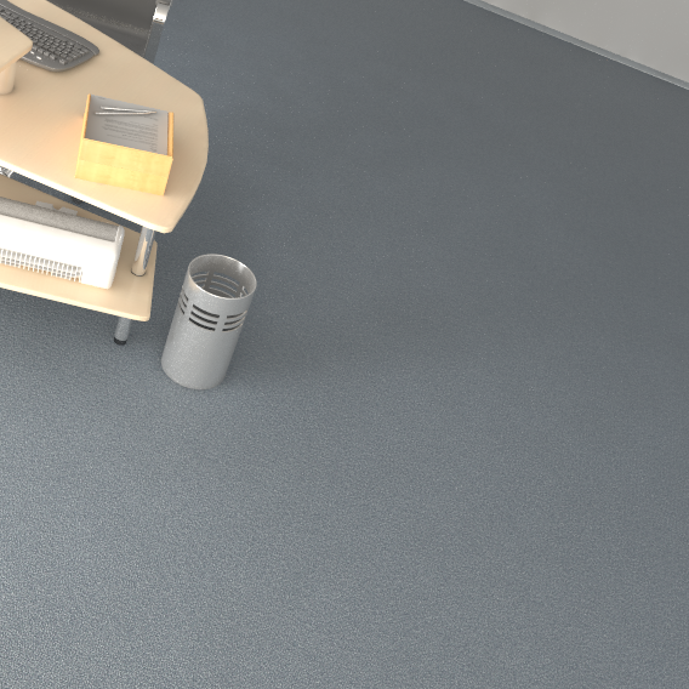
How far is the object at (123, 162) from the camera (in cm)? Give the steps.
Opposite edges: (77, 157), (169, 174)
Physical size: about 24.1 cm
Size in the image = sqrt((169 - 77)^2 + (174 - 157)^2) = 94 px
Focal length: about 1080 px
Depth = focal length * physical size / size in the image = 1080 * 24.1 / 94 = 276.9 cm
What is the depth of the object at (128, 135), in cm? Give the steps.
Opposite edges: (84, 123), (173, 144)
Physical size: about 23.4 cm
Size in the image = sqrt((173 - 84)^2 + (144 - 123)^2) = 91 px
Depth = focal length * physical size / size in the image = 1080 * 23.4 / 91 = 277.7 cm
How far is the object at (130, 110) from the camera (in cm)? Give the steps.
Opposite edges: (98, 110), (156, 111)
Physical size: about 15.5 cm
Size in the image = sqrt((156 - 98)^2 + (111 - 110)^2) = 58 px
Depth = focal length * physical size / size in the image = 1080 * 15.5 / 58 = 288.6 cm
